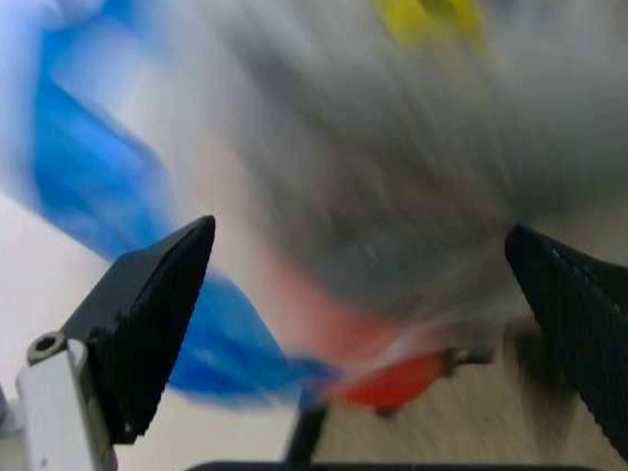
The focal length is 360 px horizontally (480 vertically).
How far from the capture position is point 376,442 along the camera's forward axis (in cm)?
46.7

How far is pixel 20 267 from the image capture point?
0.344 meters

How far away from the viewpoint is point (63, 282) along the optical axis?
0.362 metres

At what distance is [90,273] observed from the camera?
1.236ft

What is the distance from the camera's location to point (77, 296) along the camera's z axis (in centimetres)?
36.9

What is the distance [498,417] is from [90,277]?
0.443 meters

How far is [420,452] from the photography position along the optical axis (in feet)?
1.385

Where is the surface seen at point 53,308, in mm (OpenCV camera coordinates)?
(-252, 53, 357)

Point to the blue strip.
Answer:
(97,171)

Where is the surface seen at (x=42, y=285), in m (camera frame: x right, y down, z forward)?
(-0.260, 0.036, 0.353)

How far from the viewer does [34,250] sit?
0.350 m

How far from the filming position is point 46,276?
0.355 meters
